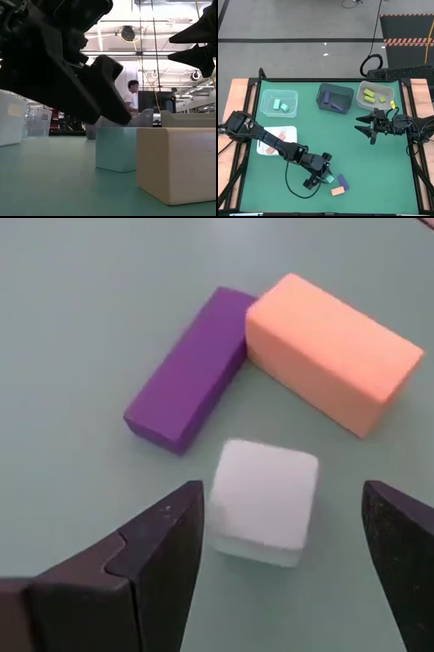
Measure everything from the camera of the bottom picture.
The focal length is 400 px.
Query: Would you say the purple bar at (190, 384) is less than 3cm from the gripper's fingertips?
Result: no
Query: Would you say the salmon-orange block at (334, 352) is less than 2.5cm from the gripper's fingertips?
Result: no
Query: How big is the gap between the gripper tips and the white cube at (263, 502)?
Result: 0.006m in a straight line.
